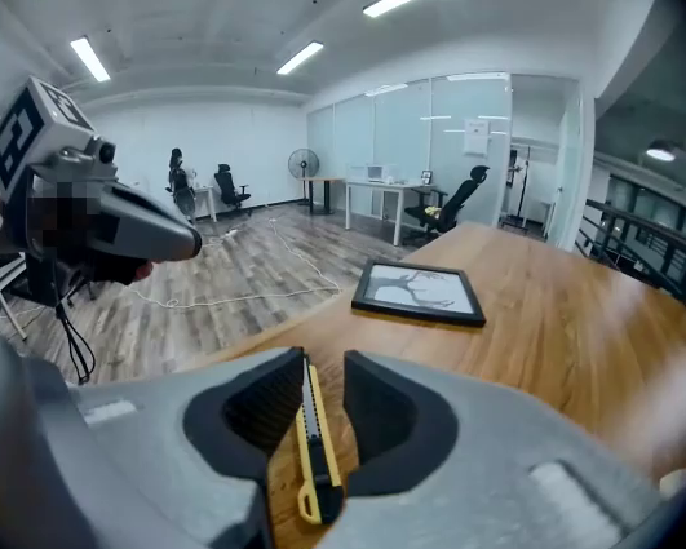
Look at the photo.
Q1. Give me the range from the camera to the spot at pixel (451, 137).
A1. around 2.31 meters

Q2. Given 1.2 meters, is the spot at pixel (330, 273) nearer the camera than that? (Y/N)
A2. N

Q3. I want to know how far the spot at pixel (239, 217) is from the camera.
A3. around 3.81 meters

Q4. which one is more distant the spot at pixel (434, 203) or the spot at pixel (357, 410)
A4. the spot at pixel (434, 203)

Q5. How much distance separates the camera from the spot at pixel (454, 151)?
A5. around 2.39 meters

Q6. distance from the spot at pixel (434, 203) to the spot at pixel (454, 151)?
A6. around 0.84 meters

